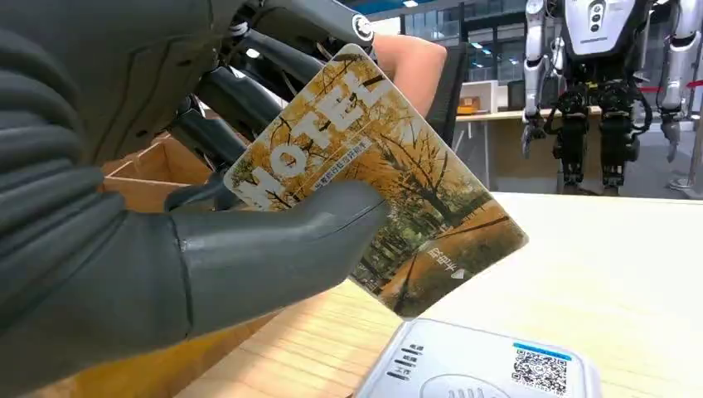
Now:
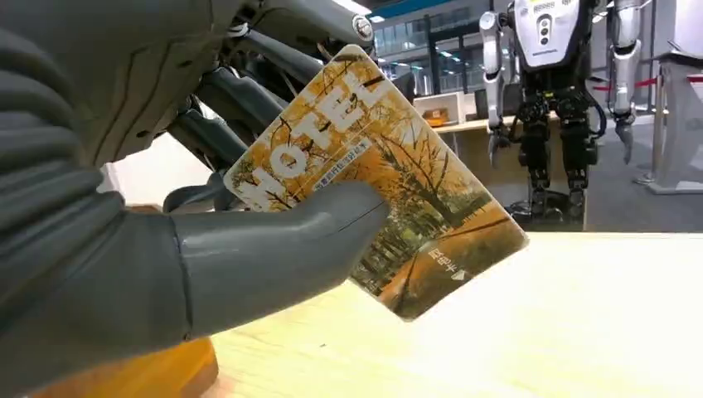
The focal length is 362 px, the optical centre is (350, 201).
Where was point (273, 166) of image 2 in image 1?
moved
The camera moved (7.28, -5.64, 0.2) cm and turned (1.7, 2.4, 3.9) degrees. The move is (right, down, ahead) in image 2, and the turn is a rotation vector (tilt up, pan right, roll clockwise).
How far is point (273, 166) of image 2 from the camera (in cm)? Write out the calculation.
Match in image 1: it moved, so can't triangulate
Estimated depth ≈ 12.6 cm
